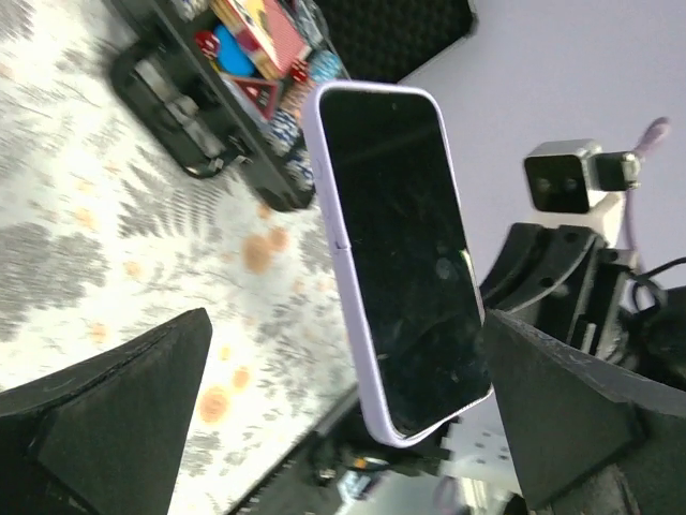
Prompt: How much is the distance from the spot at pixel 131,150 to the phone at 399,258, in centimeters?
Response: It's about 32.8cm.

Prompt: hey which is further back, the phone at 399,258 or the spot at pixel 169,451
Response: The phone at 399,258 is more distant.

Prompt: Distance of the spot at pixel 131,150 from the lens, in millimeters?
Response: The camera is 423mm from the spot at pixel 131,150.

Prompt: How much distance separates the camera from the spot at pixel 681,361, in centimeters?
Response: I'd estimate 26.7cm.

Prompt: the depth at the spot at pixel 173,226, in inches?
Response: It's 17.8in away.

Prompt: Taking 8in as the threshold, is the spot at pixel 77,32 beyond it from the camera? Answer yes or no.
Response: yes

